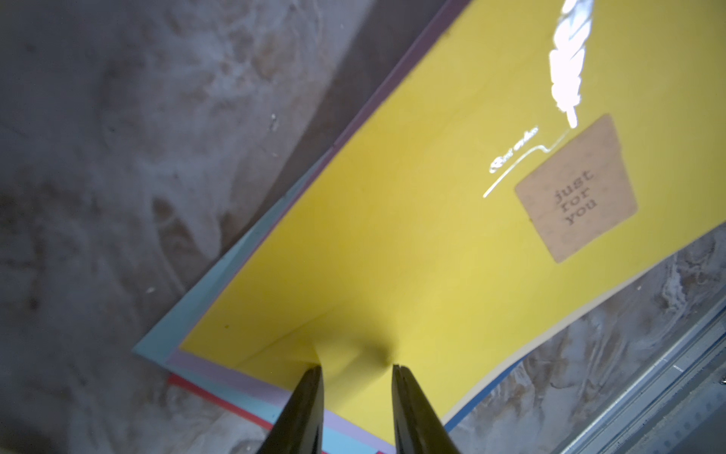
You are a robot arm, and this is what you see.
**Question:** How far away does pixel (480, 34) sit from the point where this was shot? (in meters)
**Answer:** 0.064

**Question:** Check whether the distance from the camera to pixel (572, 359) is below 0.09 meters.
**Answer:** no

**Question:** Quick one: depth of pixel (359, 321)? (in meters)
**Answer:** 0.087

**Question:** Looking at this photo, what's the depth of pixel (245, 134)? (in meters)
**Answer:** 0.067

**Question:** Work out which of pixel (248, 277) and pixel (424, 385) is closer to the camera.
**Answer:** pixel (248, 277)

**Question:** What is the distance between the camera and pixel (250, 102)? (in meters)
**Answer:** 0.065

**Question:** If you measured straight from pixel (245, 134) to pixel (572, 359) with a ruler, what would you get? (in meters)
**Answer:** 0.186

